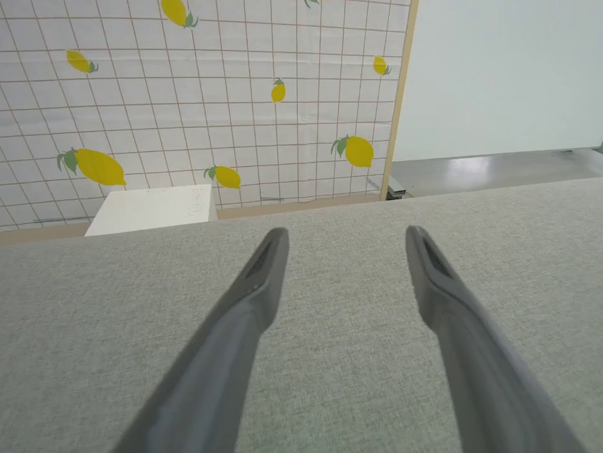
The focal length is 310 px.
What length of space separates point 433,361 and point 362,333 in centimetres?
3.9

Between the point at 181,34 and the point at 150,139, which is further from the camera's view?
the point at 150,139

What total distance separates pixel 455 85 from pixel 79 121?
0.99 meters

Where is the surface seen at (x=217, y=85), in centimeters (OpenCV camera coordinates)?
(-17.0, -28.7, 63.0)

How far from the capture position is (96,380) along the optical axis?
0.502ft

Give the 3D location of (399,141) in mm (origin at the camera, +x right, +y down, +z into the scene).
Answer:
(325, -285, 985)

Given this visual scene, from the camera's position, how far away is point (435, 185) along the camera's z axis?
3.378ft

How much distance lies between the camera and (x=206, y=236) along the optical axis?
0.26 metres

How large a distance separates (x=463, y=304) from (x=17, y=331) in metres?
0.23

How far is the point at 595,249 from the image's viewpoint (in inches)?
8.89

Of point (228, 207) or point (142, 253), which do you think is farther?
point (228, 207)

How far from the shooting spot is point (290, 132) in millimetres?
717

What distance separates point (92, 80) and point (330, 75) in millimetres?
459

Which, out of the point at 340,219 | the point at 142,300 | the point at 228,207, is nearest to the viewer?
the point at 142,300

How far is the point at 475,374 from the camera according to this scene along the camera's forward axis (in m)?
0.06

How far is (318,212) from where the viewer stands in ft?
0.94

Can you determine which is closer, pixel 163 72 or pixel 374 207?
pixel 374 207

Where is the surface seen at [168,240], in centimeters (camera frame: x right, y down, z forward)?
(-10.4, 1.0, 25.2)

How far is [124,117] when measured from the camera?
63.4cm

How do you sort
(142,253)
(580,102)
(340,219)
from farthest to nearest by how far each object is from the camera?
(580,102) → (340,219) → (142,253)

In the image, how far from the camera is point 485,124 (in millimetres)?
1017

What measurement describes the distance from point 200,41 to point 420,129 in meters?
0.71

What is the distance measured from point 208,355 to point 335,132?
2.385ft
